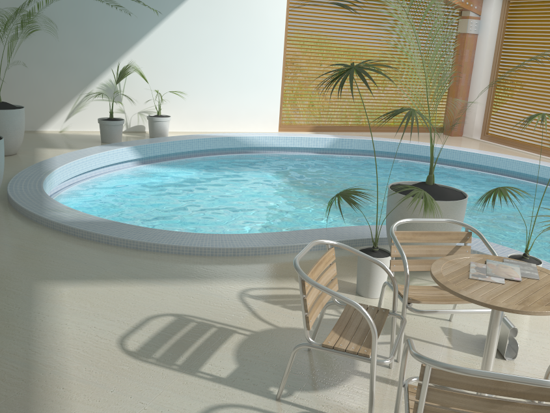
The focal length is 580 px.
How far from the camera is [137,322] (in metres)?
3.66

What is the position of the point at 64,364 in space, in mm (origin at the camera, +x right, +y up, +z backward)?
(-1146, -858, -3166)

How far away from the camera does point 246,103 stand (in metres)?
11.1

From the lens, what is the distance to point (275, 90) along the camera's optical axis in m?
11.2

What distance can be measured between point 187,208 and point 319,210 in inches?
64.5

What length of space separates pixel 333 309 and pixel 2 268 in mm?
2477

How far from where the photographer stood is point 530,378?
1.94 metres

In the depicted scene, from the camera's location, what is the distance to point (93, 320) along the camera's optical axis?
3.65 meters

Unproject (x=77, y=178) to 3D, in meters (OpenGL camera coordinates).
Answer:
(-2.69, 0.39, -7.90)

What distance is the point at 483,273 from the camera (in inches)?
113

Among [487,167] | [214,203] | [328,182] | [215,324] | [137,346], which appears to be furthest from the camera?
[487,167]

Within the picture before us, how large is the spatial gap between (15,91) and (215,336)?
25.1ft

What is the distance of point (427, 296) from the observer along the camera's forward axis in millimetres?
3457

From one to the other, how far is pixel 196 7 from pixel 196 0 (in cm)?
11

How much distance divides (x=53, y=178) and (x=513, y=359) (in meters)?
5.55

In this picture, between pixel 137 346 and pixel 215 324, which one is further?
pixel 215 324

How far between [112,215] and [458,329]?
417 cm

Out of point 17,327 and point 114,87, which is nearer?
point 17,327

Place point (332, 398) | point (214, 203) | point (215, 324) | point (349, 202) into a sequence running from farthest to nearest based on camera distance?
1. point (214, 203)
2. point (349, 202)
3. point (215, 324)
4. point (332, 398)

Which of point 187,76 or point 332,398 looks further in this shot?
point 187,76

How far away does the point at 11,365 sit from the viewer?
3.12 meters

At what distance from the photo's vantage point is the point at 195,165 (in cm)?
932

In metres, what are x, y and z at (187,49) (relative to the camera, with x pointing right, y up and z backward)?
(-1.56, 2.81, -10.38)
